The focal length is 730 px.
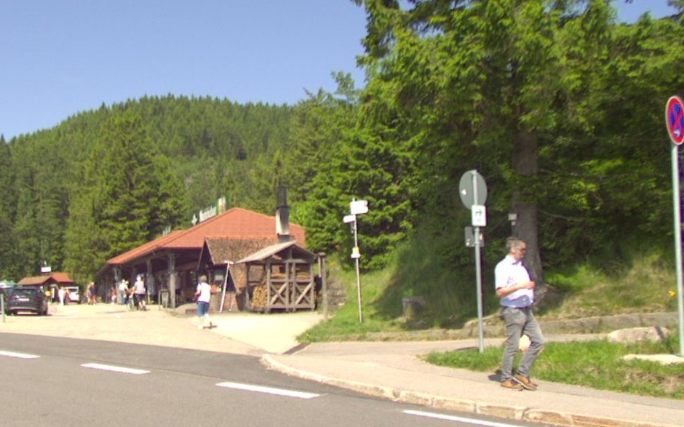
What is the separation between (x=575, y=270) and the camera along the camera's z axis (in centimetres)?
1673

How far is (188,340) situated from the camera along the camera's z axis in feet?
59.6

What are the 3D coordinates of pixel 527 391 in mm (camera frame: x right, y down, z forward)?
(2051, 1984, 8695)

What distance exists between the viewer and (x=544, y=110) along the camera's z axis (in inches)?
558

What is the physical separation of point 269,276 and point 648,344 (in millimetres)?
20246

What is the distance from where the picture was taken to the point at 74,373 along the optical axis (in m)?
10.0

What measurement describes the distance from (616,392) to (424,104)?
6.53 m

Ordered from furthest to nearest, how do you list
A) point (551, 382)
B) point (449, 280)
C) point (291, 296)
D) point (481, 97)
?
1. point (291, 296)
2. point (449, 280)
3. point (481, 97)
4. point (551, 382)

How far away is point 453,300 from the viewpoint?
1876 cm

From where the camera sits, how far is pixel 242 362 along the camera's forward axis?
485 inches

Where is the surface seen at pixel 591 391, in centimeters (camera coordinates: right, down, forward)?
(286, 206, 913)

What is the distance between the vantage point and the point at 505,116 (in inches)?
646

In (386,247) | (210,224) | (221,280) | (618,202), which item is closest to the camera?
(618,202)

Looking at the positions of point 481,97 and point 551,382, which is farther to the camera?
point 481,97

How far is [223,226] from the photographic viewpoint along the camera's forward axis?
41.2 m

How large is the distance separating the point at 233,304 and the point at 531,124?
22.5 metres

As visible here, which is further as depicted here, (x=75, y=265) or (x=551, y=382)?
(x=75, y=265)

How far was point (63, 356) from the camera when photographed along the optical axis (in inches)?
477

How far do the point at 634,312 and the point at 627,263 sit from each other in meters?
1.96

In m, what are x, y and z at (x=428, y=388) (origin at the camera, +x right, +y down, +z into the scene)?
(0.98, 2.00, 8.72)

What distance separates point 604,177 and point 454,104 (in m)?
4.58

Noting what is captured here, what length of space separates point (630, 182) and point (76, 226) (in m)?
68.2

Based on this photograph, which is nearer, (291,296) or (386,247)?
(386,247)
